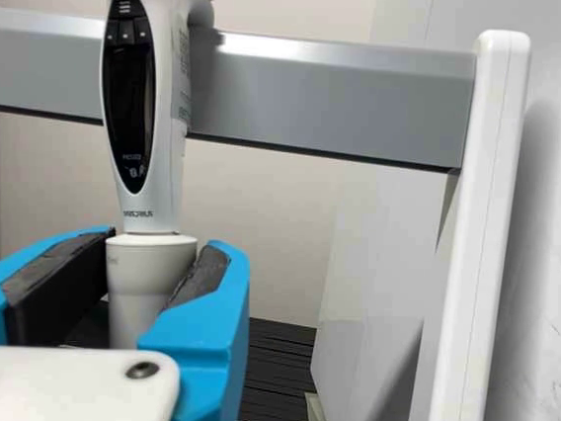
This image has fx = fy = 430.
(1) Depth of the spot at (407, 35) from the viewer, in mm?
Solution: 361 mm
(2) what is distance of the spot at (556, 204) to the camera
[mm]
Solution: 187 mm
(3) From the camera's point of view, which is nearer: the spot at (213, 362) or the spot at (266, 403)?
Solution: The spot at (213, 362)
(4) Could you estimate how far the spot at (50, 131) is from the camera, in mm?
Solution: 891 mm
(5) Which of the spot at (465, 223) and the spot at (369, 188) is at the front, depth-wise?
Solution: The spot at (465, 223)
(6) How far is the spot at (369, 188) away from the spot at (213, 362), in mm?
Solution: 347 mm
